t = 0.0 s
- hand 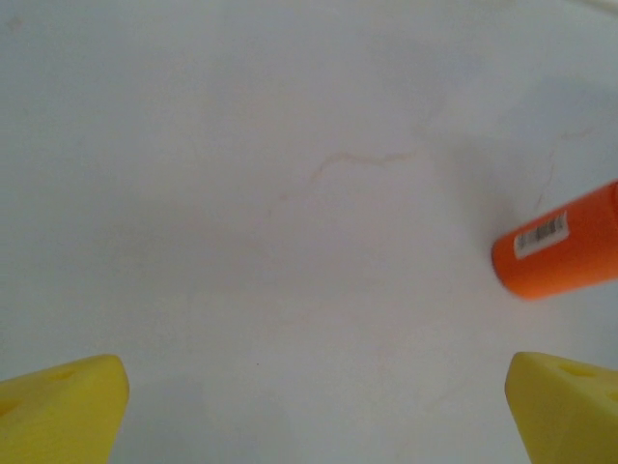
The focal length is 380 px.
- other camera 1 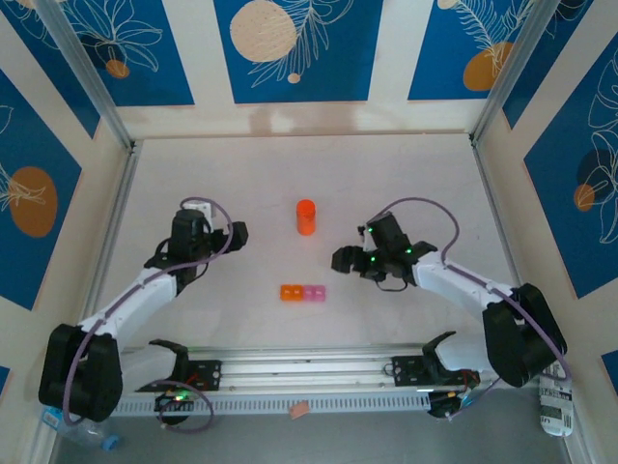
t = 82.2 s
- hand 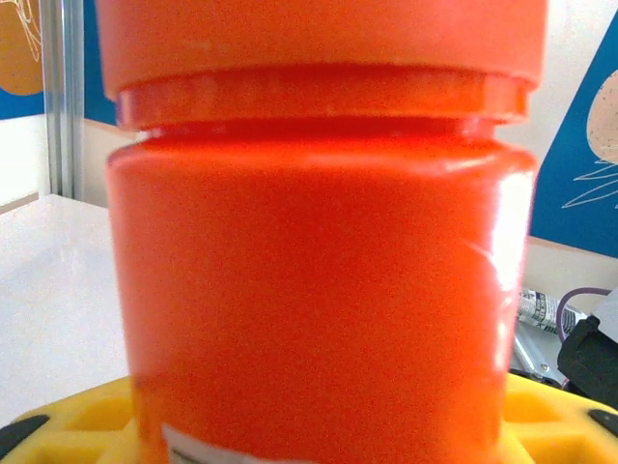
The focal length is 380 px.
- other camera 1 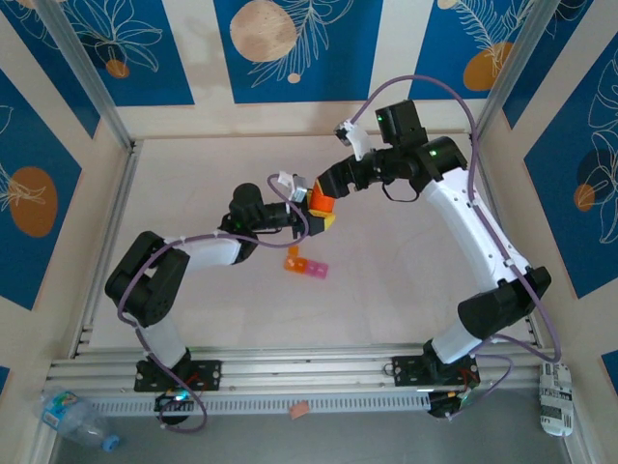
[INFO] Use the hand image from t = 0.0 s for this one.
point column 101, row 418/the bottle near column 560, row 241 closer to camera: point column 101, row 418
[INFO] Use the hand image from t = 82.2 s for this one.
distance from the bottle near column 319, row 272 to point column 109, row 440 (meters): 0.043
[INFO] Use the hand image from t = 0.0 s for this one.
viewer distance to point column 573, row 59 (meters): 0.425
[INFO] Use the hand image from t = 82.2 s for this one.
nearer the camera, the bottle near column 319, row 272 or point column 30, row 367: bottle near column 319, row 272
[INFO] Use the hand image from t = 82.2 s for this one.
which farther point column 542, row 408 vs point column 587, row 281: point column 587, row 281
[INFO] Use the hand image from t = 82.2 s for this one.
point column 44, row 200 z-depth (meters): 0.613
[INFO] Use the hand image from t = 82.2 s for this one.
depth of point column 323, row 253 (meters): 0.046
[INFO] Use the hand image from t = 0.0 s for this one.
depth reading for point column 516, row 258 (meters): 0.253
